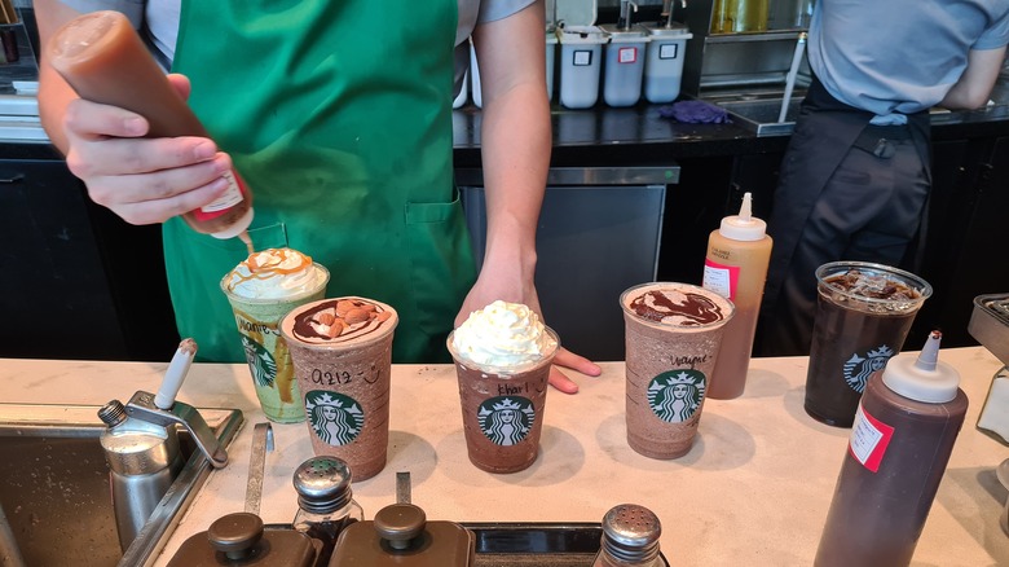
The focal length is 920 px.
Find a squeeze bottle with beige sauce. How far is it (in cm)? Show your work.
Position in the image: (144, 93)
Endpoints: (74, 21), (247, 244)
Span in pixels = √((247 - 74)² + (244 - 21)²) = 282 px
Physical span ≈ 21.2 cm
Distance = focal length × physical span / span in pixels = 920 × 21.2 / 282 = 69.2 cm
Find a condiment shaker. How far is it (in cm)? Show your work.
Position in the image: (325, 501)
Endpoints: (322, 457), (327, 561)
Span in pixels = √((327 - 322)² + (561 - 457)²) = 104 px
Physical span ≈ 7.1 cm
Distance = focal length × physical span / span in pixels = 920 × 7.1 / 104 = 62.8 cm
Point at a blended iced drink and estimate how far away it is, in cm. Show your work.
Position in the image: (344, 377)
Endpoints: (334, 299), (358, 479)
Span in pixels = √((358 - 334)² + (479 - 299)²) = 182 px
Physical span ≈ 14.8 cm
Distance = focal length × physical span / span in pixels = 920 × 14.8 / 182 = 74.8 cm
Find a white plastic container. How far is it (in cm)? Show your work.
Position in the image: (624, 65)
Endpoints: (621, 105), (625, 30)
Span in pixels = √((625 - 621)² + (105 - 30)²) = 75 px
Physical span ≈ 15.5 cm
Distance = focal length × physical span / span in pixels = 920 × 15.5 / 75 = 190.1 cm
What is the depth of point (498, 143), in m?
1.043
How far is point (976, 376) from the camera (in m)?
0.921
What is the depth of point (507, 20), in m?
1.013
